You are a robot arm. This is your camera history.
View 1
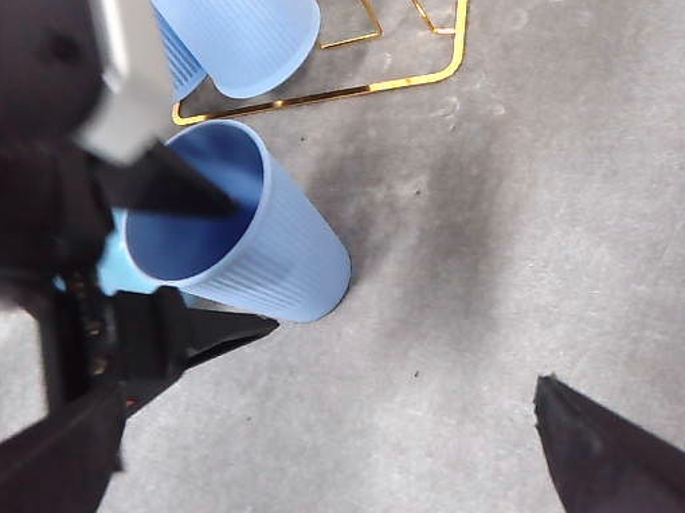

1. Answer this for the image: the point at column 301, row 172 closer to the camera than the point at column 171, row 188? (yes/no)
No.
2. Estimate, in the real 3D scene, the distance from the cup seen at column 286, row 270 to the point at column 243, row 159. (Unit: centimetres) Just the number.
5.8
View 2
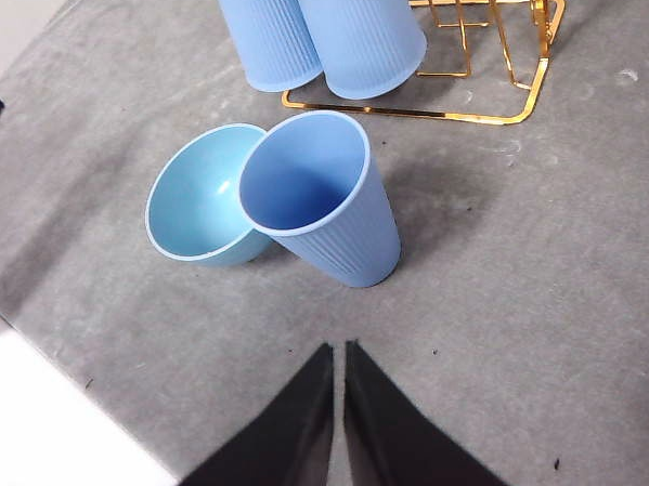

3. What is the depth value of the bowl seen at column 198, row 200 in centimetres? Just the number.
41.6
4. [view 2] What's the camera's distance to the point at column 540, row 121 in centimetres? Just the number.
34.5
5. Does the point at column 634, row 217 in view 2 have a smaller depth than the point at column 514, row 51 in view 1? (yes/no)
Yes.
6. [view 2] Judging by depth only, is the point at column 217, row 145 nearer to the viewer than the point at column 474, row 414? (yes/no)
No.
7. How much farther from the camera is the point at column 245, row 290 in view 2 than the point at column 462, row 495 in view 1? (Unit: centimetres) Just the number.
10.9
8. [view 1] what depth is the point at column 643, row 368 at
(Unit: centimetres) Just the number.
26.0
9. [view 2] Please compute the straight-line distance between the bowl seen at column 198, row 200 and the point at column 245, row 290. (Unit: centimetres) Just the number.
9.1
